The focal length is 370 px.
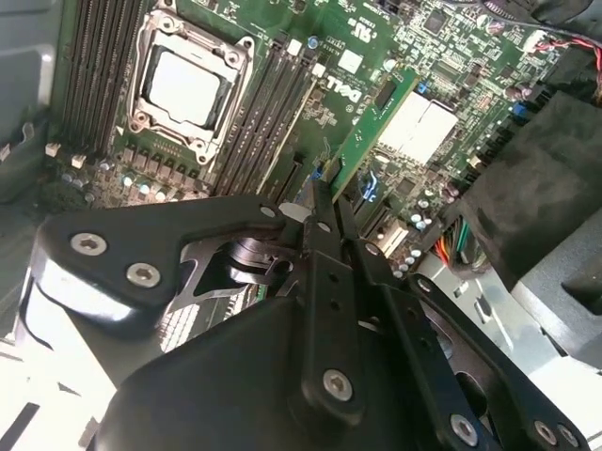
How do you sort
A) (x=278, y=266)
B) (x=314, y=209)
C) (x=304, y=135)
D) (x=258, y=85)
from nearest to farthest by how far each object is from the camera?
(x=278, y=266), (x=314, y=209), (x=258, y=85), (x=304, y=135)

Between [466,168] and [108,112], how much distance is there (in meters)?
0.275

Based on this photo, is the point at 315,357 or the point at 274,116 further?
the point at 274,116

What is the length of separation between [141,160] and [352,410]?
11.02 inches

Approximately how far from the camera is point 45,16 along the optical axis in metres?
0.235

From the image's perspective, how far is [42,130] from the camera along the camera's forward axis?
28.9 cm

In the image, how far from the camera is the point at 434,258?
0.318 m

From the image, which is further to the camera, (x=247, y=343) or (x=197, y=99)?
(x=197, y=99)

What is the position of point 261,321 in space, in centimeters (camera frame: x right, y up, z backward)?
(-0.8, -2.1, -8.0)

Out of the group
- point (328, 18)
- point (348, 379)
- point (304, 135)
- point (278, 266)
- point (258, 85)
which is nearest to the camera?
point (348, 379)

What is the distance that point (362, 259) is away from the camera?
12.5 centimetres

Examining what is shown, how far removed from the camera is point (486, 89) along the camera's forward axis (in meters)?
0.255

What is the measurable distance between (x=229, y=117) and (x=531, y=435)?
0.253m

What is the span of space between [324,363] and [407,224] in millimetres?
264

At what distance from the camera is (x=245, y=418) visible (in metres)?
0.060

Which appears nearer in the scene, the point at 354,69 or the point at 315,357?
the point at 315,357

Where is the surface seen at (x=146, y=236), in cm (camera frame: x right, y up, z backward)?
(-3.4, -0.3, -8.3)

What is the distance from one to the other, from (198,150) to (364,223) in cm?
14.8

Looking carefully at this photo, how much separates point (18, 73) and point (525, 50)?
0.332 m

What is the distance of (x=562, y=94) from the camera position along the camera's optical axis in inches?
8.86

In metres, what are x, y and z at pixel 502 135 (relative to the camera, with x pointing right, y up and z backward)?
(0.147, 0.063, -0.268)

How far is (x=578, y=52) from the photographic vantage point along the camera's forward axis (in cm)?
23.1

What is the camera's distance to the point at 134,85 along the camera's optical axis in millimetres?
264
